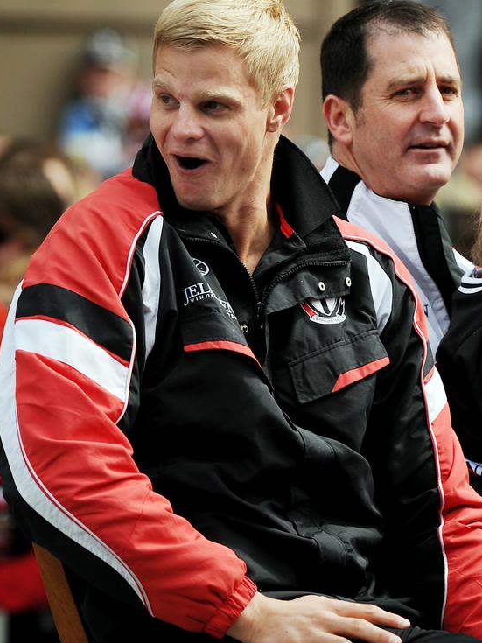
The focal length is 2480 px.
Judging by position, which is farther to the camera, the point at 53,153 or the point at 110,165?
the point at 110,165

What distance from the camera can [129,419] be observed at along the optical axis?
440 centimetres

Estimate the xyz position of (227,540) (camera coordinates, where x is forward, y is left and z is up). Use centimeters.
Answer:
(448, 3, -40)

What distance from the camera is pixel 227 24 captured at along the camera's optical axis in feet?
15.4

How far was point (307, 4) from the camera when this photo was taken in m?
19.1

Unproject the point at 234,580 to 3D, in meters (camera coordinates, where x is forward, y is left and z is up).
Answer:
(4.21, 0.01, -0.44)

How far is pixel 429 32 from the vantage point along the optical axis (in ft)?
20.3

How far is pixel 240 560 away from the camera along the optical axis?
168 inches

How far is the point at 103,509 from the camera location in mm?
4138

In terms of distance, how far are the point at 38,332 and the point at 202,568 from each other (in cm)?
50

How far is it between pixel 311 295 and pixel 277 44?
1.64 ft

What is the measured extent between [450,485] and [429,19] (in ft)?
5.37

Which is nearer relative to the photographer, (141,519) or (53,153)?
(141,519)

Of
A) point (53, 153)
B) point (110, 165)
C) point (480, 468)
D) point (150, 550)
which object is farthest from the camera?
point (110, 165)

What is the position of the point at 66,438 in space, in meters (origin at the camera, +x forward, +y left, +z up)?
(4.16, 0.29, -0.20)

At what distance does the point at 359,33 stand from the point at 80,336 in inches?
89.1

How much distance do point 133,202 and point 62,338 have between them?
500 millimetres

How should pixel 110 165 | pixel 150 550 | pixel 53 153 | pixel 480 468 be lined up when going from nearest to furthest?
pixel 150 550 < pixel 480 468 < pixel 53 153 < pixel 110 165

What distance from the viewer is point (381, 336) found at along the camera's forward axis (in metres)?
5.09

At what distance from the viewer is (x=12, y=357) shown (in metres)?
4.34

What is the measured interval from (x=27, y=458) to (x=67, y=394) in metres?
0.13

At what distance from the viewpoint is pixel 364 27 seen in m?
6.31

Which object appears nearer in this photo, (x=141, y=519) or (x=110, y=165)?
(x=141, y=519)
